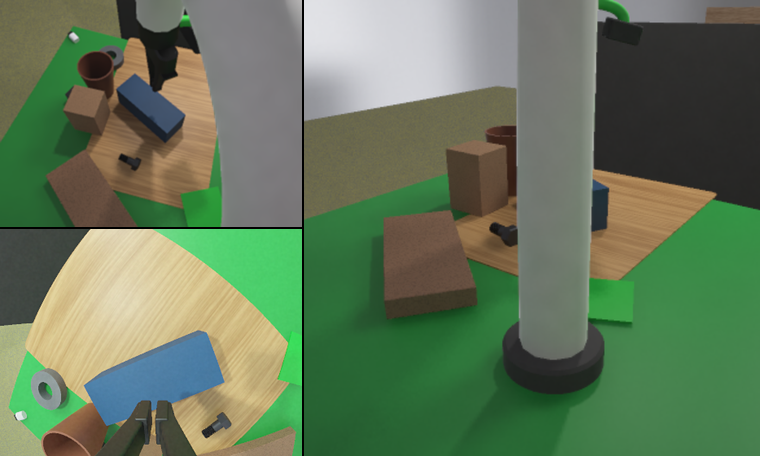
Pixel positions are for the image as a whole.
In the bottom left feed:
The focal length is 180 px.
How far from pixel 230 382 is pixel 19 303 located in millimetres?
707

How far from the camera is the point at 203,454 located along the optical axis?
25.1 centimetres

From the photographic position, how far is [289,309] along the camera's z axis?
0.216 metres

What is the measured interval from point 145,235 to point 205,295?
0.123 m

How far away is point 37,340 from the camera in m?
0.267

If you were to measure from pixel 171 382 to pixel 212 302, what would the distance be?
124 mm

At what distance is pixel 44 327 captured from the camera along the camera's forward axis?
263 millimetres

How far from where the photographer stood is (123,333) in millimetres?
248

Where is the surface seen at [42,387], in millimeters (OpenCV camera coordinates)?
(-193, 71, 267)

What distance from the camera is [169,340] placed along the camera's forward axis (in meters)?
0.242

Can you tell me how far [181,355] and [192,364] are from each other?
15 millimetres

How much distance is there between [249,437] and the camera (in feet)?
0.802

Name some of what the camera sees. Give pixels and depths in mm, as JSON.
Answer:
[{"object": "tile", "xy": [299, 360], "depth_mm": 216}, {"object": "cup", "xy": [82, 432], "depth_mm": 179}, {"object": "plug", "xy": [20, 415], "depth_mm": 282}, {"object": "bolt", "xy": [216, 425], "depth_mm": 228}, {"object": "block", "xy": [156, 377], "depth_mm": 187}]

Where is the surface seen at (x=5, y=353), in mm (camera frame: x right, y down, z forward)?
(-1208, 36, 1143)

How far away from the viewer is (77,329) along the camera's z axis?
0.256 m
